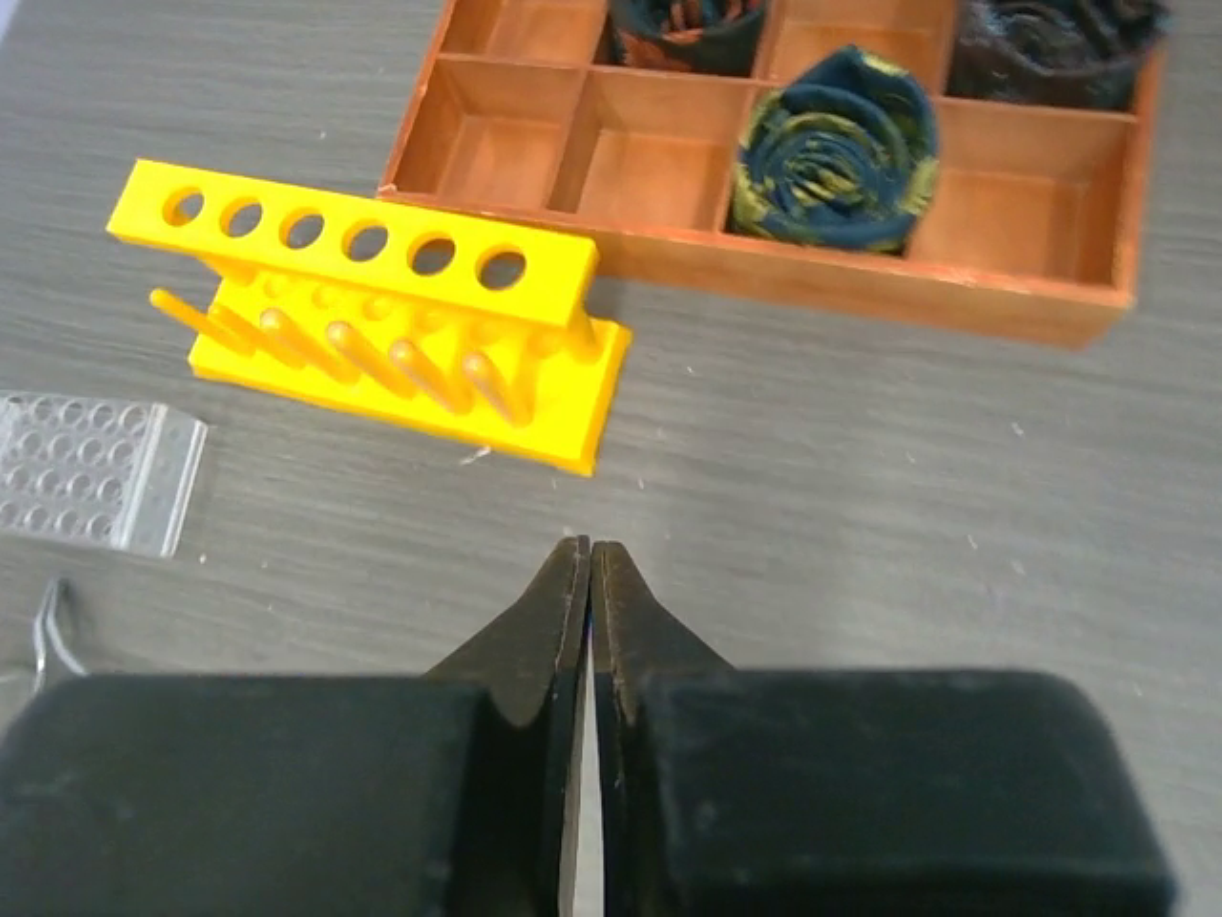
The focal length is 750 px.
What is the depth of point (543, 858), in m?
0.067
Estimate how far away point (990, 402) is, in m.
0.349
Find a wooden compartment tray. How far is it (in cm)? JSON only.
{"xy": [527, 128], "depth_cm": 42.1}
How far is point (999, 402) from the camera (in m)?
0.348
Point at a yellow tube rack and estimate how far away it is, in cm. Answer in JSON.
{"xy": [367, 352], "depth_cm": 33.2}
